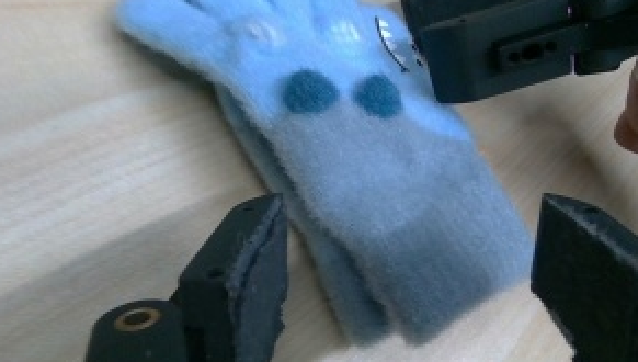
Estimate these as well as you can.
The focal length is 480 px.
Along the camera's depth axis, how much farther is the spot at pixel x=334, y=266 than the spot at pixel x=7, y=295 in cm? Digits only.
2

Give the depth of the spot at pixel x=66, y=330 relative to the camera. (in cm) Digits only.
10

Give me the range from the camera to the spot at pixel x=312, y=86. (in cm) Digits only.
12

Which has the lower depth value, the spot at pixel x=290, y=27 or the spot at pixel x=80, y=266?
spot at pixel x=80, y=266

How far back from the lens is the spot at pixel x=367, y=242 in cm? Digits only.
12

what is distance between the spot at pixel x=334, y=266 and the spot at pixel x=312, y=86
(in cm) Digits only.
5

